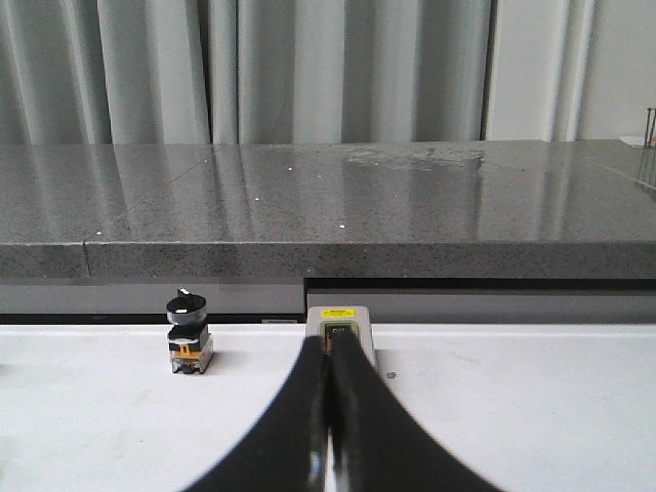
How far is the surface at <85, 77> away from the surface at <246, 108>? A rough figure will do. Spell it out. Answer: thirty-five centimetres
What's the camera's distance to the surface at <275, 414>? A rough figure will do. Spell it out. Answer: eight centimetres
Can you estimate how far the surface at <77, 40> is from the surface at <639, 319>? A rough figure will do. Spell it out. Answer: one hundred ten centimetres
